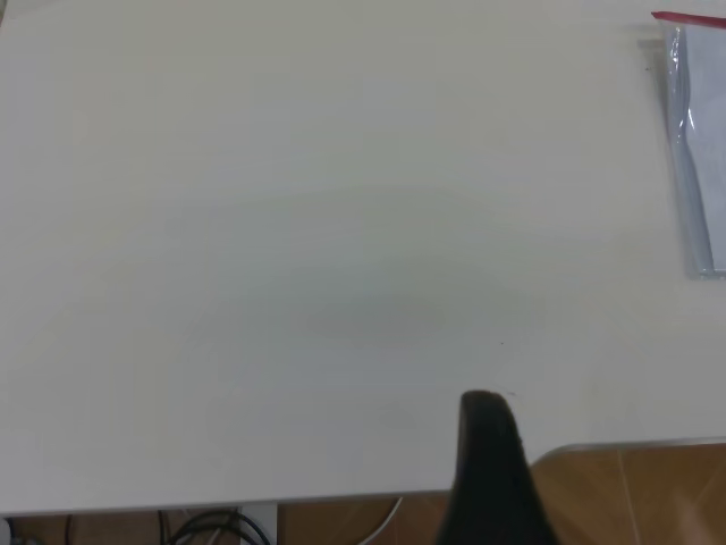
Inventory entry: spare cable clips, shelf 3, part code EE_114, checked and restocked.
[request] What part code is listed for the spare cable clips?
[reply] EE_114
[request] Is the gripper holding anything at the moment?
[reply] Nothing that can be seen
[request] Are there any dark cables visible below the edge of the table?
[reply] Yes, there are some dark cables at the lower left.
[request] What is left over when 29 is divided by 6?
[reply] 5
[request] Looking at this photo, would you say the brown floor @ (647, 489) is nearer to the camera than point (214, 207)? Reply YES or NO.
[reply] NO.
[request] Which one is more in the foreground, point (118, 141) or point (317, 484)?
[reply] Point (317, 484).
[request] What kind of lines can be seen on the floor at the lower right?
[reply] Thin, pale straight lines
